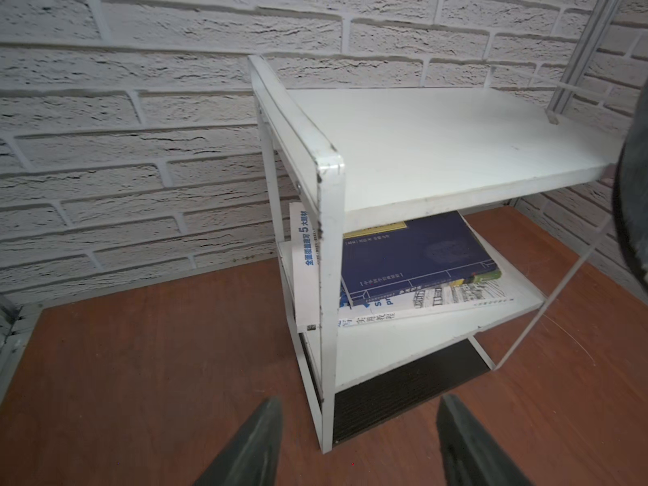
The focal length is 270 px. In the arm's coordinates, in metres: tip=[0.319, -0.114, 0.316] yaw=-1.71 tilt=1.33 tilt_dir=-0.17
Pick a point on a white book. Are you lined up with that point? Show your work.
White book: pixel (491, 292)
Where the gripper would land if lowered vertically: below the image
Offset right in the image: about 0.168 m
Offset up in the image: about 0.171 m
Image right, in the arm's axes = (cos(yaw), sin(yaw)) = (cos(-1.71), sin(-1.71)) = (-0.139, -0.990)
Image up, in the arm's axes = (-sin(yaw), cos(yaw)) = (0.990, -0.139)
Move = offset right * image right + offset up * image up = 0.168 * (-0.139, -0.990) + 0.171 * (0.990, -0.139) = (0.146, -0.190) m
New position = tip + move = (0.319, -0.114) + (0.146, -0.190) = (0.465, -0.304) m
Distance to move = sqrt(0.146^2 + (-0.190)^2) = 0.240 m
Lined up (within 0.02 m)? 0.240 >= 0.02, so no
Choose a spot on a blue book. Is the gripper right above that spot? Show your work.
Blue book: pixel (412, 255)
Where the gripper would land if lowered vertically: below the image
Offset right in the image: about 0.072 m
Offset up in the image: about 0.196 m
Image right, in the arm's axes = (cos(yaw), sin(yaw)) = (cos(-1.71), sin(-1.71)) = (-0.139, -0.990)
Image up, in the arm's axes = (-sin(yaw), cos(yaw)) = (0.990, -0.139)
Move = offset right * image right + offset up * image up = 0.072 * (-0.139, -0.990) + 0.196 * (0.990, -0.139) = (0.184, -0.099) m
New position = tip + move = (0.319, -0.114) + (0.184, -0.099) = (0.503, -0.213) m
Distance to move = sqrt(0.184^2 + (-0.099)^2) = 0.209 m
Lined up (within 0.02 m)? 0.209 >= 0.02, so no
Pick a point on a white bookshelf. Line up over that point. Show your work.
White bookshelf: pixel (393, 154)
Where the gripper would land if lowered vertically: below the image
Offset right in the image: about 0.017 m
Offset up in the image: about 0.127 m
Image right, in the arm's axes = (cos(yaw), sin(yaw)) = (cos(-1.71), sin(-1.71)) = (-0.139, -0.990)
Image up, in the arm's axes = (-sin(yaw), cos(yaw)) = (0.990, -0.139)
Move = offset right * image right + offset up * image up = 0.017 * (-0.139, -0.990) + 0.127 * (0.990, -0.139) = (0.123, -0.034) m
New position = tip + move = (0.319, -0.114) + (0.123, -0.034) = (0.442, -0.148) m
Distance to move = sqrt(0.123^2 + (-0.034)^2) = 0.128 m
Lined up already (within 0.02 m)? 0.128 >= 0.02, so no
